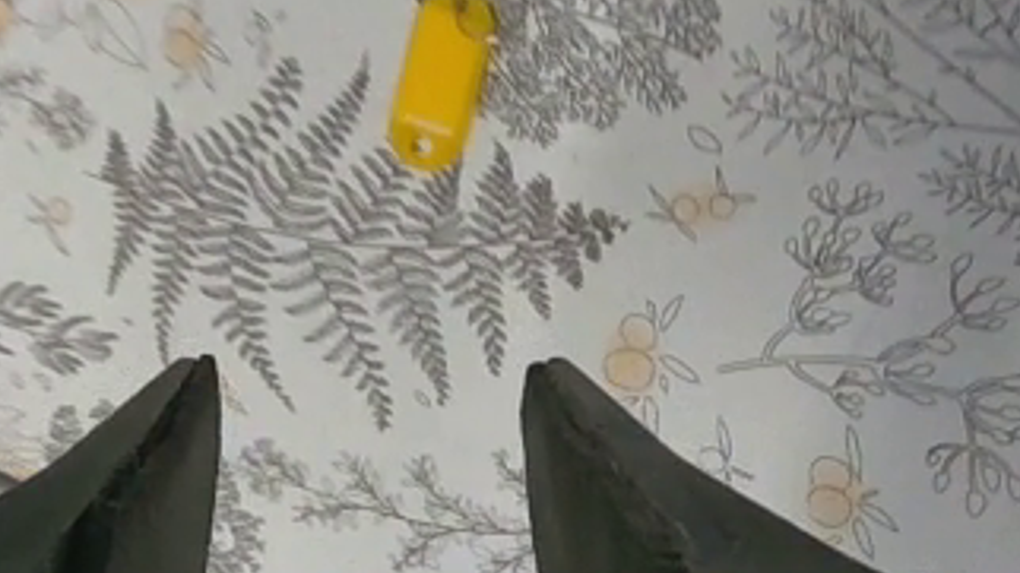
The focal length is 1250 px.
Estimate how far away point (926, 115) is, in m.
0.283
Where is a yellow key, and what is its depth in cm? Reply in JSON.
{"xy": [448, 55], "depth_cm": 32.4}
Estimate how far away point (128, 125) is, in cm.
36.9
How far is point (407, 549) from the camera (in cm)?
34.6
